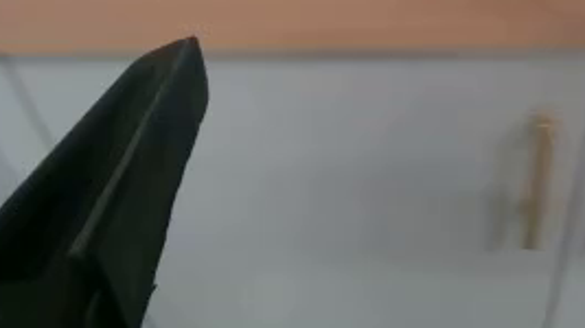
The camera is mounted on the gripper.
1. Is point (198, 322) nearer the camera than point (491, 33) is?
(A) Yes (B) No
(B) No
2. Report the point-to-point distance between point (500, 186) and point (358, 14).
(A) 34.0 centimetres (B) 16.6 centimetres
(B) 16.6 centimetres
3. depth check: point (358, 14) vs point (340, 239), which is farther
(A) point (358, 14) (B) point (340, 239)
(B) point (340, 239)
